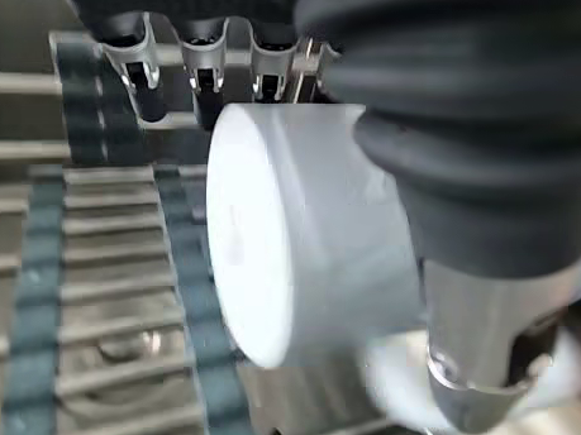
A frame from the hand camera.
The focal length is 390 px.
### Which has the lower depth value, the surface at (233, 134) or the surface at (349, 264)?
surface at (349, 264)

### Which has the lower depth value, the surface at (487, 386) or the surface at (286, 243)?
surface at (487, 386)

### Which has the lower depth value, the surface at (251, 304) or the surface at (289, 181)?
surface at (289, 181)

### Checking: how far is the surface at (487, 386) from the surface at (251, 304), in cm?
7.3

